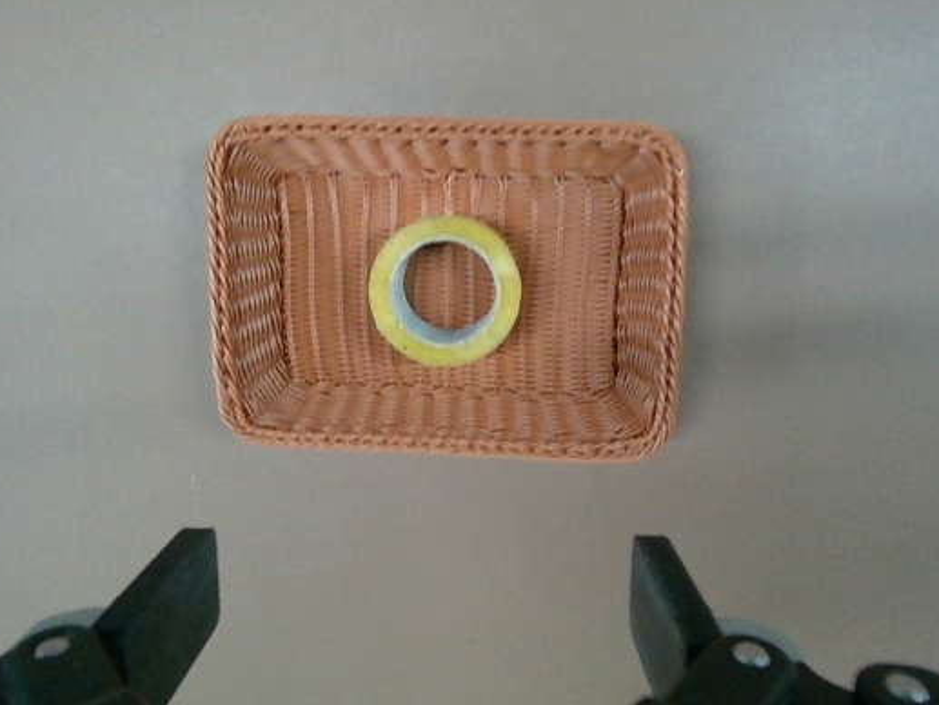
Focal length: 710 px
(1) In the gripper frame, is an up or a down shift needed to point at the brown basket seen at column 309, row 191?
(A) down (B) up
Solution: (B) up
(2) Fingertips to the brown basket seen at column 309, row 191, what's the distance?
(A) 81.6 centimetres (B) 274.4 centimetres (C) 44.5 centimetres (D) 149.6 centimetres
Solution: (C) 44.5 centimetres
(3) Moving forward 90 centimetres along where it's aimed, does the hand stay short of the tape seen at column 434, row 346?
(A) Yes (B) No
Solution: (B) No
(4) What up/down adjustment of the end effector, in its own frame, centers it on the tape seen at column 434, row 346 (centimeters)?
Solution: 0.1 centimetres up
